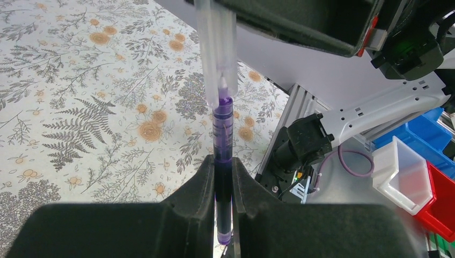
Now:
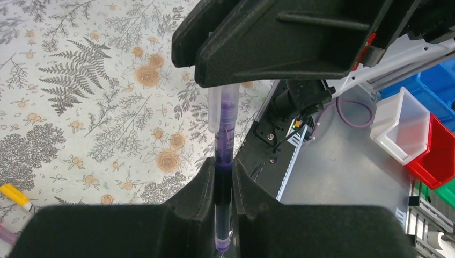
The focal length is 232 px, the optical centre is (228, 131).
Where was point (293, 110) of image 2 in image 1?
[295, 161]
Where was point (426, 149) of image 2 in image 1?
[432, 196]
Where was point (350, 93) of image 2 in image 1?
[347, 144]
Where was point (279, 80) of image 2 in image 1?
[278, 131]
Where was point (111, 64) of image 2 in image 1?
[115, 120]
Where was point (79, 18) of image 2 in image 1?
[88, 79]
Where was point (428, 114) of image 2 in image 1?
[424, 162]
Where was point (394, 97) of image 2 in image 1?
[388, 146]
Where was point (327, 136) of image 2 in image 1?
[330, 187]
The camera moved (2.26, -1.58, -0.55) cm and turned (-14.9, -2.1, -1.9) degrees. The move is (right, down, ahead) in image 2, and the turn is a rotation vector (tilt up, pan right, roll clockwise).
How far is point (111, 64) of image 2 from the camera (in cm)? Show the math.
Match in image 1: (115, 120)
Lens distortion: small
Without the rotation = (115, 120) rotated by (14.9, 2.1, 1.9) degrees = (122, 54)
Disparity in x = 122 - 111 = 11 px
Pixels from centre = 122 - 228 = -106 px
Depth = (focal length * move right - pixels from centre * move ahead) / disparity = (232 * 2.26 - (-106) * (-0.55)) / 11 = (524.32 - 58.3) / 11 = 466.02 / 11 = 42.4 cm
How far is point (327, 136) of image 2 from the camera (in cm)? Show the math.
Match in image 1: (330, 187)
Lens distortion: small
Without the rotation = (330, 187) rotated by (14.9, 2.1, 1.9) degrees = (336, 129)
Disparity in x = 336 - 327 = 9 px, too small to triangulate
Depth by eye: about 59.3 cm
